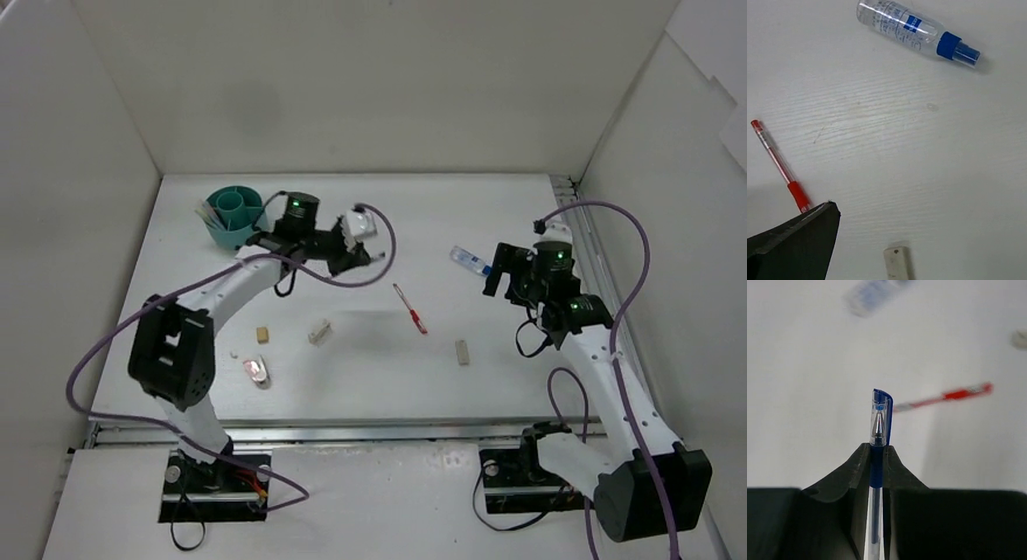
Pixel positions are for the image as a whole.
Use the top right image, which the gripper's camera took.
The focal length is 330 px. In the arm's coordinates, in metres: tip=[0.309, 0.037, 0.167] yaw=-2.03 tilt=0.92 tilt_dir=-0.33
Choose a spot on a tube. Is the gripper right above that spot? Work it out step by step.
Tube: at (914, 30)
Going straight down, the gripper lands at: (964, 196)
Gap right in the image ≈ -0.041 m
Gap up in the image ≈ 0.153 m
Image right, in the arm's axes = (cos(yaw), sin(yaw)) = (cos(-2.03), sin(-2.03)) = (-0.443, -0.896)
Image up, in the arm's axes = (-sin(yaw), cos(yaw)) = (0.896, -0.443)
Move = gap right × image right + gap up × image up = -0.041 × (-0.443, -0.896) + 0.153 × (0.896, -0.443) = (0.155, -0.031) m
Goal = tip + move = (0.309, 0.037) + (0.155, -0.031) = (0.464, 0.006) m
Distance to move = √(0.155² + (-0.031)²) = 0.158 m
Lined up (within 0.02 m)? 0.158 ≥ 0.02, so no
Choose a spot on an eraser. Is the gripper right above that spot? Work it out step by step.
Eraser: at (899, 275)
Going straight down, the gripper lands at: (964, 196)
Gap right in the image ≈ -0.062 m
Gap up in the image ≈ -0.075 m
Image right, in the arm's axes = (cos(yaw), sin(yaw)) = (cos(-2.03), sin(-2.03)) = (-0.443, -0.896)
Image up, in the arm's axes = (-sin(yaw), cos(yaw)) = (0.896, -0.443)
Move = gap right × image right + gap up × image up = -0.062 × (-0.443, -0.896) + (-0.075) × (0.896, -0.443) = (-0.040, 0.089) m
Goal = tip + move = (0.309, 0.037) + (-0.040, 0.089) = (0.269, 0.126) m
Distance to move = √((-0.040)² + 0.089²) = 0.098 m
Lined up (within 0.02 m)? 0.098 ≥ 0.02, so no
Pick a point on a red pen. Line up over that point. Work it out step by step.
Red pen: at (779, 166)
Going straight down, the gripper lands at: (964, 196)
Gap right in the image ≈ -0.195 m
Gap up in the image ≈ 0.032 m
Image right, in the arm's axes = (cos(yaw), sin(yaw)) = (cos(-2.03), sin(-2.03)) = (-0.443, -0.896)
Image up, in the arm's axes = (-sin(yaw), cos(yaw)) = (0.896, -0.443)
Move = gap right × image right + gap up × image up = -0.195 × (-0.443, -0.896) + 0.032 × (0.896, -0.443) = (0.115, 0.161) m
Goal = tip + move = (0.309, 0.037) + (0.115, 0.161) = (0.424, 0.198) m
Distance to move = √(0.115² + 0.161²) = 0.198 m
Lined up to begin with (within 0.02 m)? 0.198 ≥ 0.02, so no
